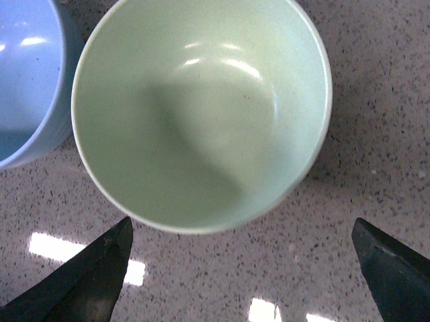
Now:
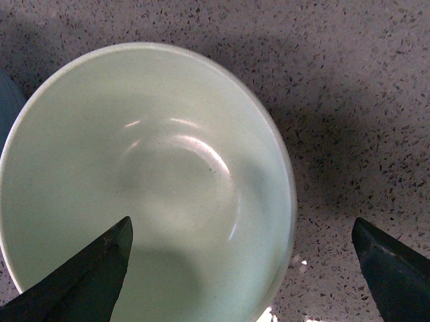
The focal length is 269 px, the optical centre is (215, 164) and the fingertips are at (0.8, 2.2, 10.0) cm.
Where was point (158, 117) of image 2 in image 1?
[216, 43]
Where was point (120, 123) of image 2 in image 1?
[179, 42]
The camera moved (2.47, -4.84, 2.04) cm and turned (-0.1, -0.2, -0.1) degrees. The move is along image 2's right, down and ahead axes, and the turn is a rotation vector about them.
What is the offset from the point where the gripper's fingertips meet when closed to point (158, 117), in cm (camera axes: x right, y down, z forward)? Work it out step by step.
Match in image 1: (216, 43)
Lens distortion: small
Without the rotation = (216, 43) rotated by (0.1, 0.2, 0.1) degrees = (217, 42)
Parallax in y = 42 - 117 = -75 px
Pixels from centre = 42 - 164 = -122 px
Depth = (focal length * move down - pixels from centre * move ahead) / parallax = (269 * (-4.84) - (-122) * 2.04) / (-75) = (-1301.96 - (-248.88)) / (-75) = -1053.08 / (-75) = 14.0 cm
Right of the camera = (x - centre x) * depth / focal length = (158 - 215) * 14.0 / 269 = -3.0 cm
Down from the camera = (y - centre y) * depth / focal length = (117 - 164) * 14.0 / 269 = -2.4 cm
Offset = (right, down, depth) - fingertips = (-3.0, -2.4, 14.0) - (0.8, 2.2, 10.0) = (-3.8, -4.6, 4.0) cm
Between the fingers? no
